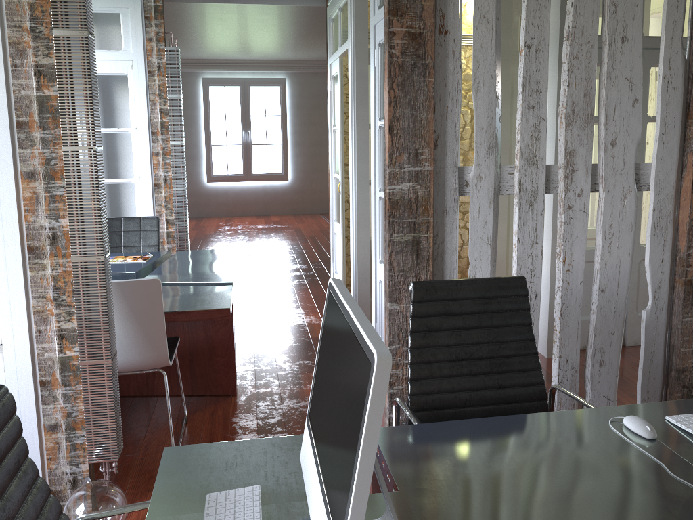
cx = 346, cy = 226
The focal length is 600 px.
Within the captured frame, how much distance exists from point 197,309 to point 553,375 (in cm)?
172

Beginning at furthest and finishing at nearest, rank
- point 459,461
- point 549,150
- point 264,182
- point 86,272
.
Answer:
point 264,182, point 549,150, point 86,272, point 459,461

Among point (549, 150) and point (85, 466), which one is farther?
point (549, 150)

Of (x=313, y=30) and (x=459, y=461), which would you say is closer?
(x=459, y=461)

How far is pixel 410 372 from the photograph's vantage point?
2.00m

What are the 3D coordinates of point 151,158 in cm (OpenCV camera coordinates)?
(-169, -59, 519)

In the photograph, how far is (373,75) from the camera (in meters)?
3.68

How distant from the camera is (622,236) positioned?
98.6 inches

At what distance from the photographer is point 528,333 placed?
82.4 inches

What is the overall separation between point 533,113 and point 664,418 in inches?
47.7

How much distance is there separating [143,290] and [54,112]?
0.86 m

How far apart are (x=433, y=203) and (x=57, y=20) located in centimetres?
150

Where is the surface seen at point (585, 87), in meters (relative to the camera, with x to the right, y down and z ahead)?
(0.95, -0.55, 2.38)

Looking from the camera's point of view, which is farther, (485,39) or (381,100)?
(381,100)

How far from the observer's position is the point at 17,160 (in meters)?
2.14

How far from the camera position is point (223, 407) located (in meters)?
3.42

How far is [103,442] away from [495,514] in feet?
5.36

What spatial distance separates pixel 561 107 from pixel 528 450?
142 cm

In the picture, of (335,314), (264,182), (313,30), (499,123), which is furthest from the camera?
(264,182)

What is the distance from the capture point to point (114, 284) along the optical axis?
101 inches

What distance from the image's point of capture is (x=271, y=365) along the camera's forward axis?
405 centimetres

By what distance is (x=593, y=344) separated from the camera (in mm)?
2554

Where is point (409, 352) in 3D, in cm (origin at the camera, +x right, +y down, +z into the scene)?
(21, 42, 202)
